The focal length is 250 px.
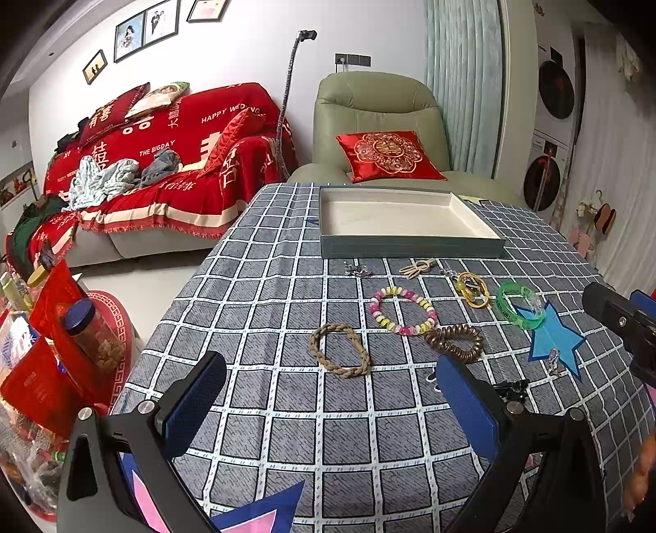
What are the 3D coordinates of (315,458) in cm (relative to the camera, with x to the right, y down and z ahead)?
(-1.1, 12.5, 14.7)

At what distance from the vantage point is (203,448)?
144mm

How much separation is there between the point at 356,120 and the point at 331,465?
56.37 inches

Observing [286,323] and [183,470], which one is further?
[286,323]

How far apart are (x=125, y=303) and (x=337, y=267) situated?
1.33m

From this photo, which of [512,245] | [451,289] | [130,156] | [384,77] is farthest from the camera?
[130,156]

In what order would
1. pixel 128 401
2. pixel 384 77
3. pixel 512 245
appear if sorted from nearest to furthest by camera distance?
pixel 128 401 → pixel 512 245 → pixel 384 77

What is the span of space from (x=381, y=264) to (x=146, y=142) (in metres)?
1.85

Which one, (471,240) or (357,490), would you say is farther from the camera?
(471,240)

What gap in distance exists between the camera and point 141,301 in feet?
3.44

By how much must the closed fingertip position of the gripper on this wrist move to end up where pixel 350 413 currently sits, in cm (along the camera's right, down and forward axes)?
(1.6, 6.7, 4.4)

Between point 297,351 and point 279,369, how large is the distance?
0.03 m

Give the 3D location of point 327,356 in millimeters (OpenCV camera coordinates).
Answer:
(-3, 68, 218)

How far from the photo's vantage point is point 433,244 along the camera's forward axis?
1.078ft

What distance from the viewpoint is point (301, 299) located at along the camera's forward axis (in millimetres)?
277

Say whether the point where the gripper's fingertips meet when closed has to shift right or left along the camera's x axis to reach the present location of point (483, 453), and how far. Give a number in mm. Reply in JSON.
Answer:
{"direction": "right", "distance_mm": 49}

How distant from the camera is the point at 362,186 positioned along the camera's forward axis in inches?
19.21

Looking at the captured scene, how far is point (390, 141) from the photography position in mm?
1038

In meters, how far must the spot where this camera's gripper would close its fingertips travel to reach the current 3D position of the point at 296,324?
0.12

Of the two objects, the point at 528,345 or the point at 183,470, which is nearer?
the point at 183,470

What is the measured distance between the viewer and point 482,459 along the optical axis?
0.432 feet

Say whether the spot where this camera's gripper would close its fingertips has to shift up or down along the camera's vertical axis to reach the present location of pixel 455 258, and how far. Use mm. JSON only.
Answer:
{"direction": "up", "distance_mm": 67}

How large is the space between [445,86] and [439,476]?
1.84 metres

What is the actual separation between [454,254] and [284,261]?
0.25m

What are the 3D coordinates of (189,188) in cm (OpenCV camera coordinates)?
(-63.9, -41.5, 96.4)

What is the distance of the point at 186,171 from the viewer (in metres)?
1.16

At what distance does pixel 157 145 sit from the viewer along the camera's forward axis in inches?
48.56
